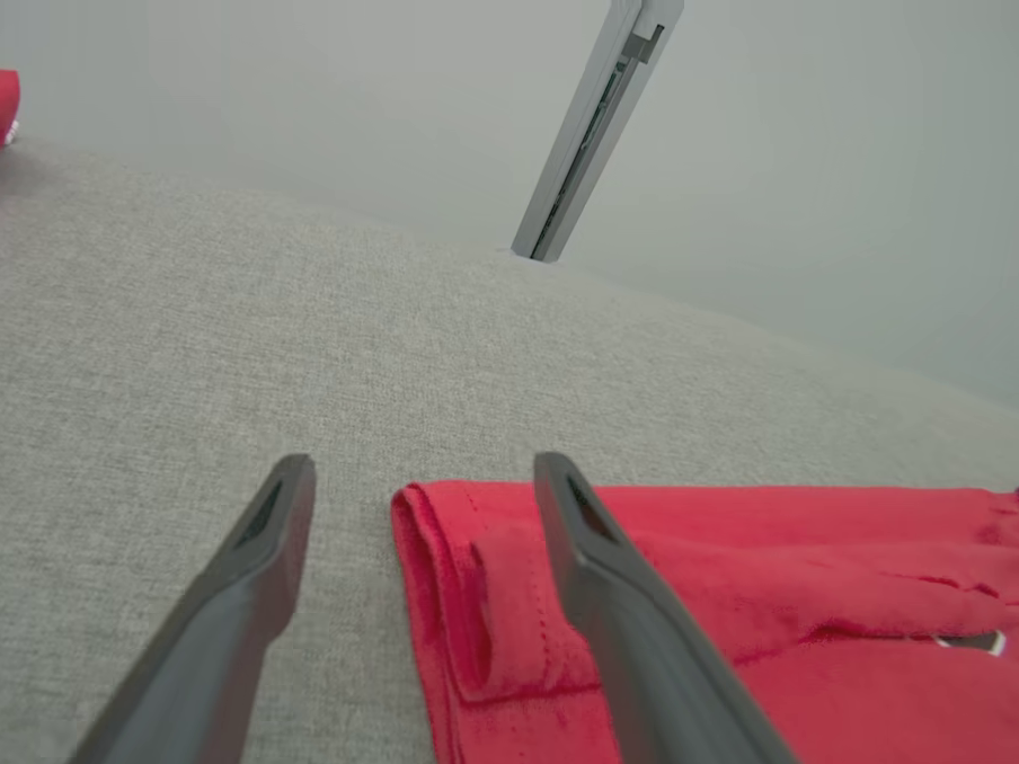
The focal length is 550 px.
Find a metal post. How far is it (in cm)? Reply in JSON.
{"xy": [588, 125], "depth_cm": 61.6}
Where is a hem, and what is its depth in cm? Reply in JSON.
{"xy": [459, 586], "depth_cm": 12.7}
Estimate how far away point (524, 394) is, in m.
0.220
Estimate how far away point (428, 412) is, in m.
0.194
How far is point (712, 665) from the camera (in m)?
0.063
